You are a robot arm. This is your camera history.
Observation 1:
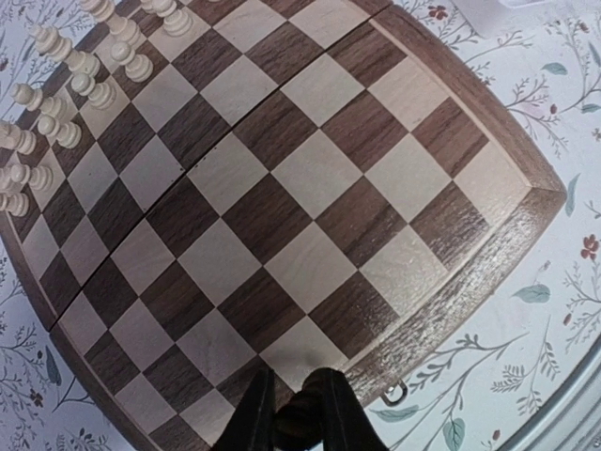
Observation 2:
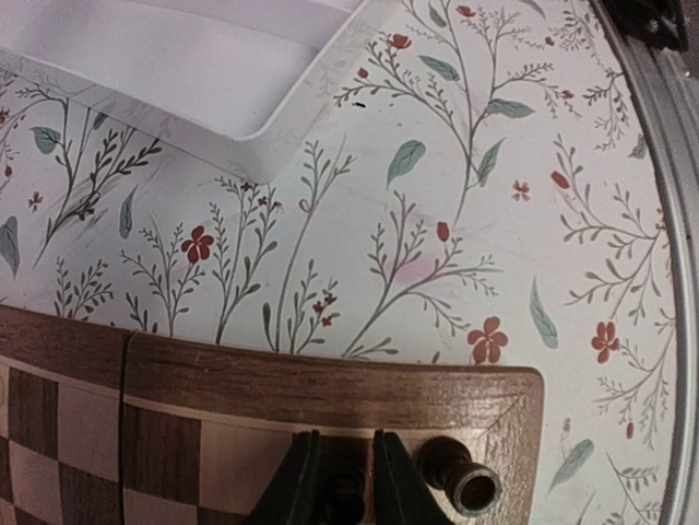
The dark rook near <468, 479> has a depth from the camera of 75 mm.
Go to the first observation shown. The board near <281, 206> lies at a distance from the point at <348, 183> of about 32 mm.
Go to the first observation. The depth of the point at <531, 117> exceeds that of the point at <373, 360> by 21 mm.
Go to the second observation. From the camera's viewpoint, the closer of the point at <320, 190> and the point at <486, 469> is the point at <486, 469>.
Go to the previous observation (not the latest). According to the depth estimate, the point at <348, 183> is 141 mm from the camera.
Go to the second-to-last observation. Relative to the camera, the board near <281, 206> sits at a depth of 143 mm.
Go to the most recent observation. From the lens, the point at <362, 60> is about 168 mm away.
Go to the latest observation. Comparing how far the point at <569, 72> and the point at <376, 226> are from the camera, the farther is the point at <569, 72>.
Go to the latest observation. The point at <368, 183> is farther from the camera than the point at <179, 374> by 46 mm.
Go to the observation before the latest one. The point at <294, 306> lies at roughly 141 mm from the camera.
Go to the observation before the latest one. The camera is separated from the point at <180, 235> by 147 mm.
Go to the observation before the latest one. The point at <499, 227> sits 134 mm from the camera.
